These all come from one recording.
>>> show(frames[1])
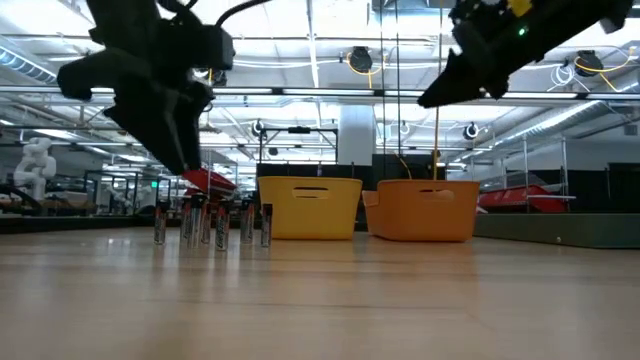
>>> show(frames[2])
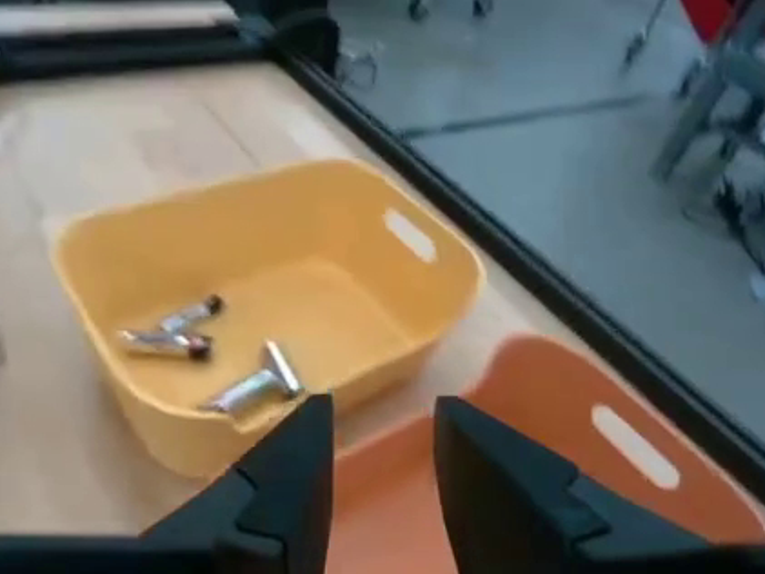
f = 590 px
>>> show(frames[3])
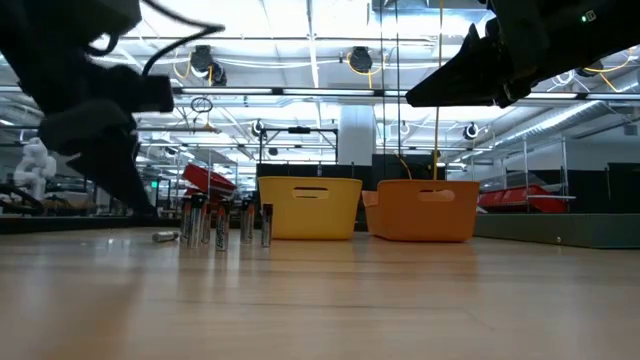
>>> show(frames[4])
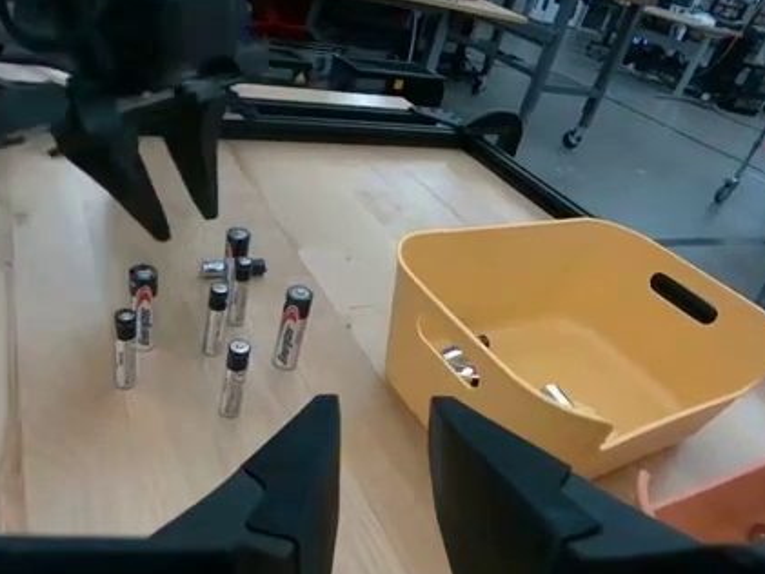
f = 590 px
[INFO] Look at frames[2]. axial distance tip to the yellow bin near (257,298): 10.4 inches
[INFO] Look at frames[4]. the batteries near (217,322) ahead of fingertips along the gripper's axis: 7.8 inches
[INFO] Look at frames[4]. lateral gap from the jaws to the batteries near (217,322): 2.8 inches to the left
